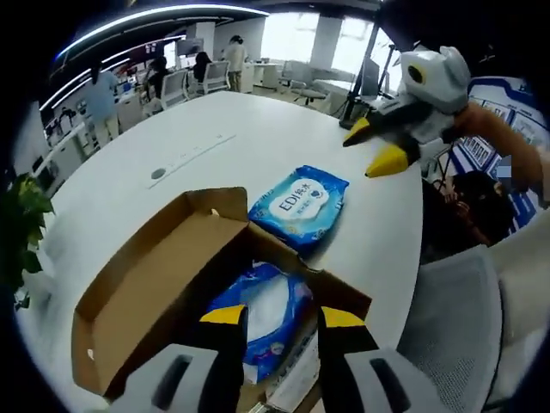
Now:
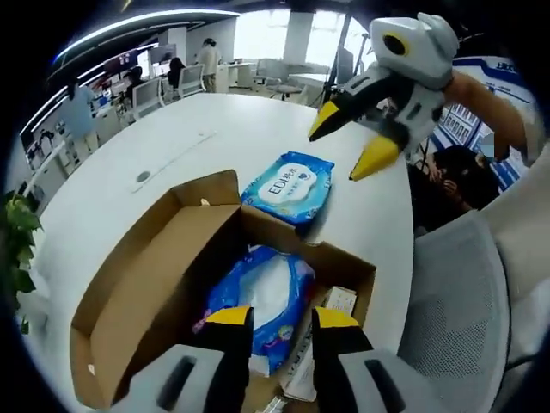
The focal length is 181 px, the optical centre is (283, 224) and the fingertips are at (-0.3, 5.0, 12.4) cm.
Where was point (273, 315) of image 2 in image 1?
[267, 331]
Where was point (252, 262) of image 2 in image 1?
[254, 279]
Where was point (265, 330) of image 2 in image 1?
[257, 344]
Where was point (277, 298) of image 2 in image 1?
[273, 315]
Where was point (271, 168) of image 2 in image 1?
[284, 181]
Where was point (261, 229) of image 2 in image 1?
[266, 248]
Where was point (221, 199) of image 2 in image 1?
[230, 213]
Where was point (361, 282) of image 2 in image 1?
[357, 310]
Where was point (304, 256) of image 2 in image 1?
[305, 279]
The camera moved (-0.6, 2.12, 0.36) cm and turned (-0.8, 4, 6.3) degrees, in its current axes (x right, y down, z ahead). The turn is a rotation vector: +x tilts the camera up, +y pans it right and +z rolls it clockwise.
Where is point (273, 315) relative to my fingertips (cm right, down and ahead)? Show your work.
Match in image 1: (267, 331)
Lens distortion: too large to triangulate
Depth ≈ 15.8 cm
Right of the camera ≈ -1.0 cm
Down from the camera ≈ 8.6 cm
From the fingertips = (right, down, depth) - fingertips = (-1.0, 8.6, 15.8) - (-0.3, 5.0, 12.4) = (-0.7, 3.6, 3.4) cm
Between the fingers? no
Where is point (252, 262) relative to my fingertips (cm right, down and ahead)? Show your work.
Match in image 1: (254, 279)
Lens distortion: too large to triangulate
Depth ≈ 19.0 cm
Right of the camera ≈ -3.4 cm
Down from the camera ≈ 4.1 cm
From the fingertips = (right, down, depth) - fingertips = (-3.4, 4.1, 19.0) - (-0.3, 5.0, 12.4) = (-3.1, -0.9, 6.6) cm
Between the fingers? no
